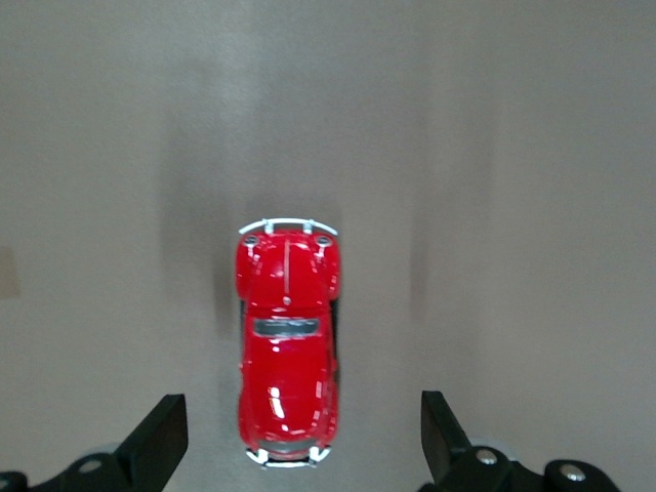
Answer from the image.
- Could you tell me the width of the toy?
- about 40 mm
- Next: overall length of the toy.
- about 113 mm
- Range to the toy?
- about 162 mm
